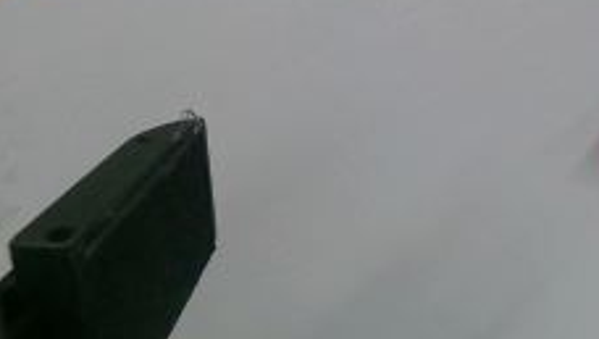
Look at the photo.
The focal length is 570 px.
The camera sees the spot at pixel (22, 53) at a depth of 332 mm.
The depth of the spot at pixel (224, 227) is 239 mm.
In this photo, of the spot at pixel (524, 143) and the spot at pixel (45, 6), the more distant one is the spot at pixel (45, 6).
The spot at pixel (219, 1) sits 335 mm from the camera.
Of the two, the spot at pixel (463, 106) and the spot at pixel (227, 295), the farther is the spot at pixel (463, 106).
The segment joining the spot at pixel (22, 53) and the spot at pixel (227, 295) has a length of 199 mm.
